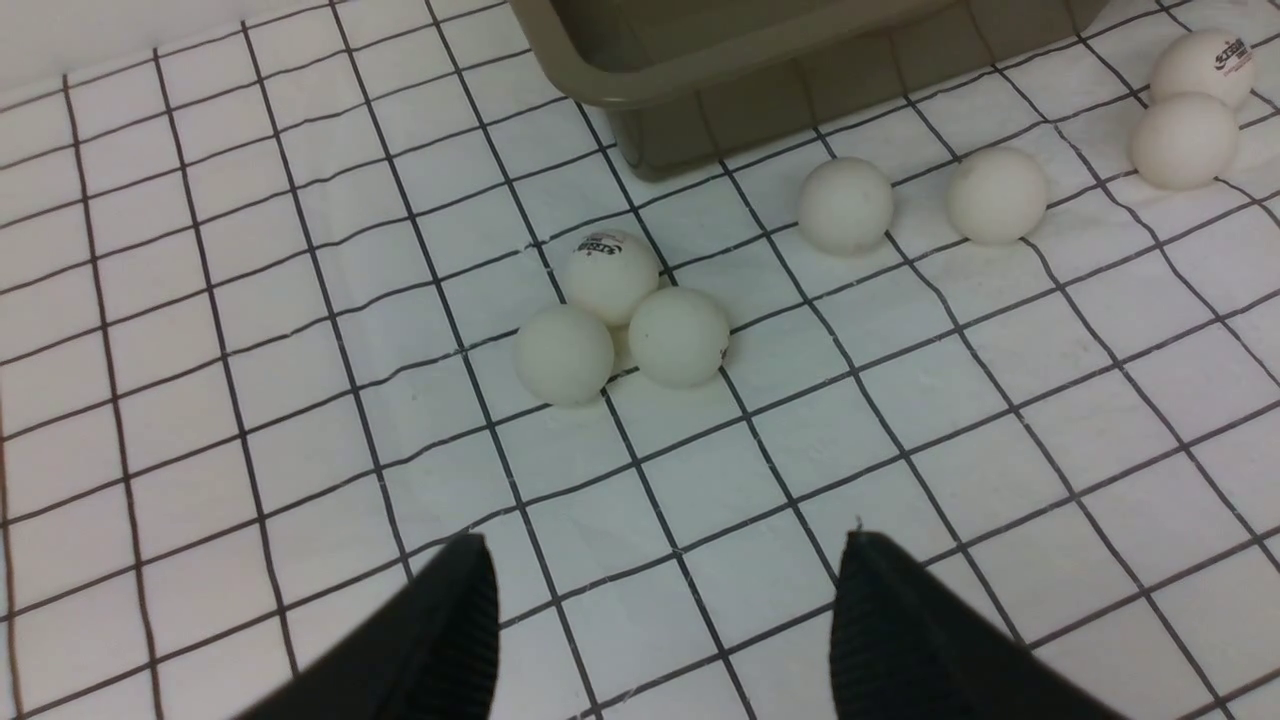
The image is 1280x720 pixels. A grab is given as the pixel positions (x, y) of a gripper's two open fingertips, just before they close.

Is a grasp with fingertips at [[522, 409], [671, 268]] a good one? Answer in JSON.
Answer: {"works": true}

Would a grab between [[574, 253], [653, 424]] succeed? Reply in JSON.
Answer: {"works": true}

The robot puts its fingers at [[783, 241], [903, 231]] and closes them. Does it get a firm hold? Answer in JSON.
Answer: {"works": true}

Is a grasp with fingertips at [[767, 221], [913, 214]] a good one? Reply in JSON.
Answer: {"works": true}

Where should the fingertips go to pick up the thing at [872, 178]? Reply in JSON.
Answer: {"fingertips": [[767, 231], [914, 214]]}

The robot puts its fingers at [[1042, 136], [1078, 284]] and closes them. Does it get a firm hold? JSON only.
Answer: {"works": false, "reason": "slips"}

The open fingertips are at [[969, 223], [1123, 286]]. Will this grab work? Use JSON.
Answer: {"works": false, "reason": "finger_hits_object"}

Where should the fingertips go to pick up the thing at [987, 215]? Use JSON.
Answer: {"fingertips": [[922, 188], [1062, 235]]}

